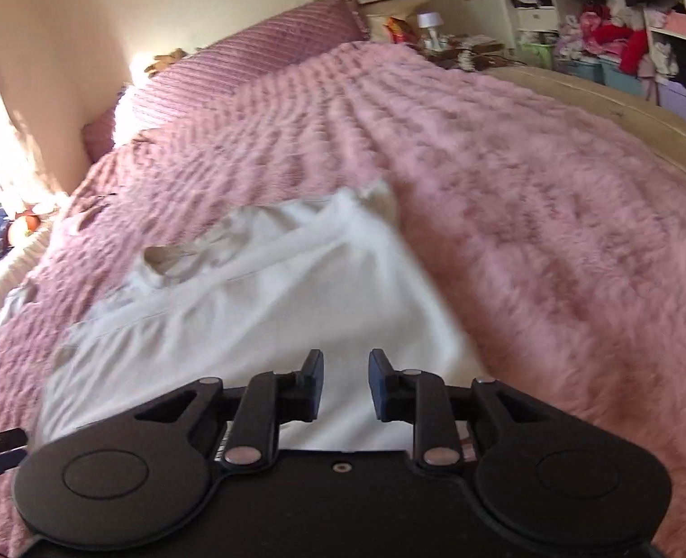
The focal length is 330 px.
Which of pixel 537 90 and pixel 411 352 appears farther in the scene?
pixel 537 90

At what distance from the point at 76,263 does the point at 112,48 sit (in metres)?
1.94

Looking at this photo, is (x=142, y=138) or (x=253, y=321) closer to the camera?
(x=253, y=321)

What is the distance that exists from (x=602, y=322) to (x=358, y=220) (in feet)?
0.67

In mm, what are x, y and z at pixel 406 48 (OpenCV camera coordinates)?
(258, -938, 1120)

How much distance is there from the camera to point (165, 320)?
11.52 inches

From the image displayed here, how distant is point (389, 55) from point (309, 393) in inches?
56.77

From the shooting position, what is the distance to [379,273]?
22.8 cm

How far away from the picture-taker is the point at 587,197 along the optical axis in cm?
19.9

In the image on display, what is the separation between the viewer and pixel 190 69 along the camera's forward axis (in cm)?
152.9

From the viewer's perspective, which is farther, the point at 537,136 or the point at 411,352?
the point at 537,136

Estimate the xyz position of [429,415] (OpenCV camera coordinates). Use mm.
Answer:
(20, 31, 72)

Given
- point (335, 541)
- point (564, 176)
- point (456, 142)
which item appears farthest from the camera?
point (456, 142)

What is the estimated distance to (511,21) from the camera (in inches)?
64.14

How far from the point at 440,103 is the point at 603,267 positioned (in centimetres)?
45.0

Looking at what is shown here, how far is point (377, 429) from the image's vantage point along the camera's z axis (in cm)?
14.5

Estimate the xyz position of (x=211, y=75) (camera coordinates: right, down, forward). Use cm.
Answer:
(-74.9, -115.4, 155.5)

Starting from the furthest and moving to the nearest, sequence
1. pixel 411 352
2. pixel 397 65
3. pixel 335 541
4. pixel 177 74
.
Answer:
pixel 177 74
pixel 397 65
pixel 411 352
pixel 335 541

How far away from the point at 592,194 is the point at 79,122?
2.59 metres

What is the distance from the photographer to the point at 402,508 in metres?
0.04

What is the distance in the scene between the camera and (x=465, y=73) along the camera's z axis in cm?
72.6

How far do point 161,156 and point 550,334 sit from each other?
1.66 meters

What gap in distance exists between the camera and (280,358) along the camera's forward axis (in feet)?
0.66
